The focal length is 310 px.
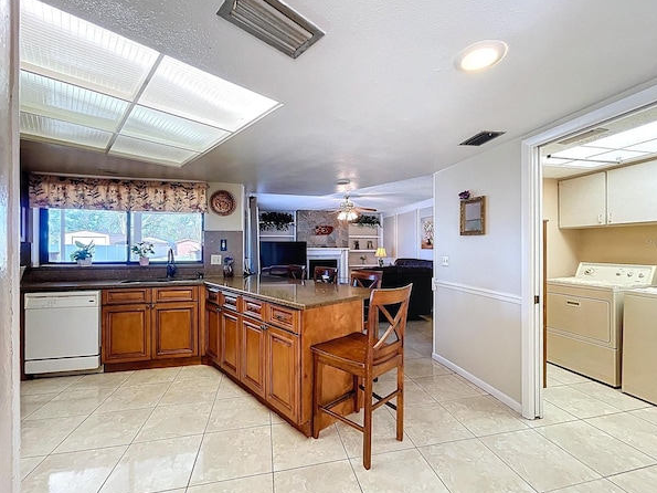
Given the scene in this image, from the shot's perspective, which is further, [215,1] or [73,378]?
[73,378]

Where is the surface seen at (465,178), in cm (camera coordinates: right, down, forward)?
(136, -68, 305)

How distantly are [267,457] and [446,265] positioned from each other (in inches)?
96.4

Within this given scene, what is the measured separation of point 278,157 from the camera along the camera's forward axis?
290cm

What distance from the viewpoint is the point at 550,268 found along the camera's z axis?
3763 mm

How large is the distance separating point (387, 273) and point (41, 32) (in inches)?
178

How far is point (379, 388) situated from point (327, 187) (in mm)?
2714

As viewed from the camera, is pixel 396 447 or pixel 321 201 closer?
pixel 396 447

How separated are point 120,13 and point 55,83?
0.96 meters

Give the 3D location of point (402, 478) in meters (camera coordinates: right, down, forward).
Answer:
(0.42, 1.29, 1.75)

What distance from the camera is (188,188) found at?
3.92 meters

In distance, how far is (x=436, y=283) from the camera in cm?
354

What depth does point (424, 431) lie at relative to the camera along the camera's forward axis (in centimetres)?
218

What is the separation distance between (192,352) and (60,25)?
118 inches

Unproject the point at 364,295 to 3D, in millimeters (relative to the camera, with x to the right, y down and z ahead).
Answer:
(300, 398, 2541)

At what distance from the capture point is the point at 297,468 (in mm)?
1844

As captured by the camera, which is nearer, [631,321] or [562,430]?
[562,430]

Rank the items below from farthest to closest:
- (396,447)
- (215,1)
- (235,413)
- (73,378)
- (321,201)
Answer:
(321,201)
(73,378)
(235,413)
(396,447)
(215,1)

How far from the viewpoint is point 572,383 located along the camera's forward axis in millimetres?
2955

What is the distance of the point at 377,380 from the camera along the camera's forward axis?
297 centimetres

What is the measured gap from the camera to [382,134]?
89.9 inches

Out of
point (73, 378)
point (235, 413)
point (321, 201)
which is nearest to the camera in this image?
point (235, 413)

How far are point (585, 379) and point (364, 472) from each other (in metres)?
2.60
